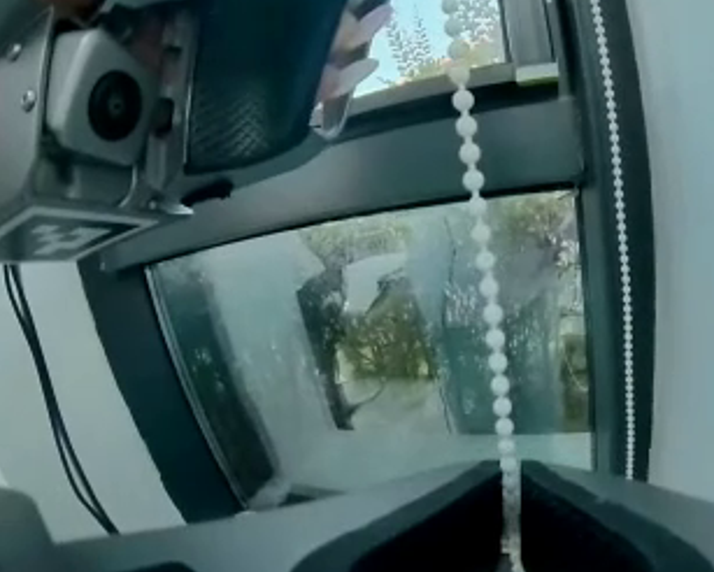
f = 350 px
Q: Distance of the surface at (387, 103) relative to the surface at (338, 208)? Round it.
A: Around 4 in, point to point.
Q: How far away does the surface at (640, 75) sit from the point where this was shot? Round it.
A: Around 6 in.
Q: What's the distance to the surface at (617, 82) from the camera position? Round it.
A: Approximately 6 in.
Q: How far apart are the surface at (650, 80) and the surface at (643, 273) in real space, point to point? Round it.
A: Somewhere around 5 in.
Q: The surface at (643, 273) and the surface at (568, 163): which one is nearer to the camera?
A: It looks like the surface at (643, 273) is nearer.
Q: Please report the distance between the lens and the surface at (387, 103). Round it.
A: Somewhere near 11 in.
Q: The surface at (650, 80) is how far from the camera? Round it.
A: That's 6 in.
